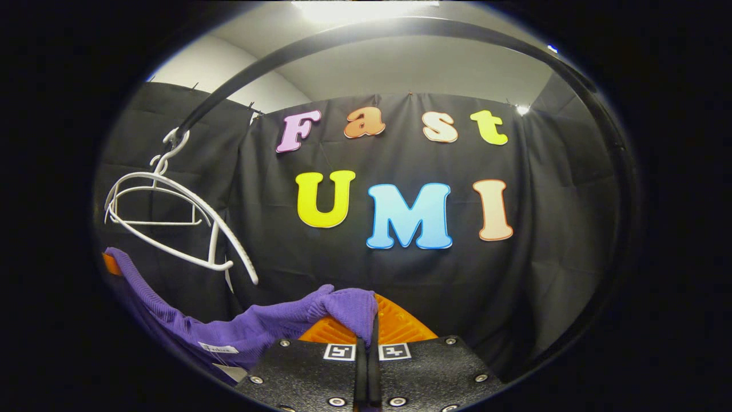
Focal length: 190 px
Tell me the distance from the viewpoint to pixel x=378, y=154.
907 mm, roughly.
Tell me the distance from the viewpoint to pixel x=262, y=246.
869 mm, roughly.
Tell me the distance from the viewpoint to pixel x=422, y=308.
712 mm, roughly.
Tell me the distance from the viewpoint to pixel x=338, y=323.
93 mm, roughly.
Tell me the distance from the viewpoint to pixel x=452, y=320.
681 mm, roughly.
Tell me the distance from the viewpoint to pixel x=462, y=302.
691 mm, roughly.
